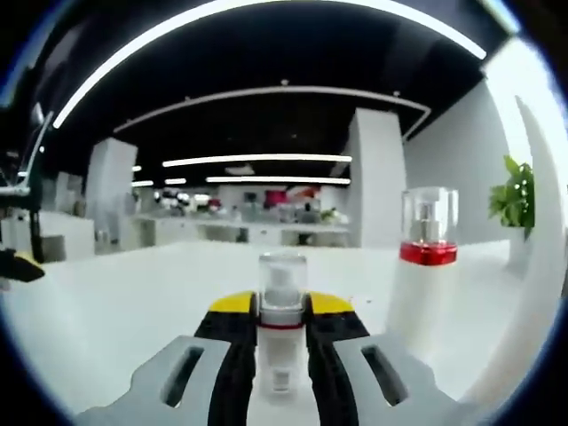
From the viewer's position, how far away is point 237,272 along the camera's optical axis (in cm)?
44.6

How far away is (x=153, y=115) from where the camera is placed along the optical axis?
260.6cm

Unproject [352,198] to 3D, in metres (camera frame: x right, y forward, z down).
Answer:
(1.103, 2.824, -0.216)

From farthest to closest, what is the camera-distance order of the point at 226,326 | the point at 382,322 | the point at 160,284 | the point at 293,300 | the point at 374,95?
the point at 374,95 > the point at 160,284 > the point at 382,322 > the point at 293,300 > the point at 226,326

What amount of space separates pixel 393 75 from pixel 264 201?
4.197 metres

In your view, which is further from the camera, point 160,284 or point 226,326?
point 160,284

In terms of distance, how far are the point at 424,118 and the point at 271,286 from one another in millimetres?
3607

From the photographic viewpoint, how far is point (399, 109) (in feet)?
7.524

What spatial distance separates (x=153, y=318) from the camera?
0.603ft

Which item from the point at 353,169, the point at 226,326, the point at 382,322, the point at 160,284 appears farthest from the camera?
the point at 353,169

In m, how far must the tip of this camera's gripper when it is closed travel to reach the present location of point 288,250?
0.705

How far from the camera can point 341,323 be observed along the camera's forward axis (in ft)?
0.227

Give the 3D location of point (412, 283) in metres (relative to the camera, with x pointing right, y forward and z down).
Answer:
(0.085, 0.096, 0.047)

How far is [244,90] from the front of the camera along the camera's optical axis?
7.527ft

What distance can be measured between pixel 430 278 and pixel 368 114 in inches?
118.51

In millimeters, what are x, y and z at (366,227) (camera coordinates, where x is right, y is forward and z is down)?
(1121, 2360, 209)

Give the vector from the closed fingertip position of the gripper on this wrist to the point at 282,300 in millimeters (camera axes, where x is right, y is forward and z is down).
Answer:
(-11, -29, -5)

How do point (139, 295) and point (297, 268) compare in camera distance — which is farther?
point (139, 295)

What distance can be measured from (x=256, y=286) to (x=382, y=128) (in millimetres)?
2885

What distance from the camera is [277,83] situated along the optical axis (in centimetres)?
228.5

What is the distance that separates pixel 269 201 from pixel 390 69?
13.686 ft

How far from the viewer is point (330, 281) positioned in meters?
0.403

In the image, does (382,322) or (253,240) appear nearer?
(382,322)

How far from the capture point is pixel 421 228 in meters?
0.103

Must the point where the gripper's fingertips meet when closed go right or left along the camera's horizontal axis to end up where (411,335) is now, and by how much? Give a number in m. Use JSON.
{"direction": "right", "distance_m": 0.081}

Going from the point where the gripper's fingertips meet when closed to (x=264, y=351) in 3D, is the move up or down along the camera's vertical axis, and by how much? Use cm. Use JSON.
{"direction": "down", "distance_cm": 3.6}

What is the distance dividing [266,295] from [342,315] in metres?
0.045
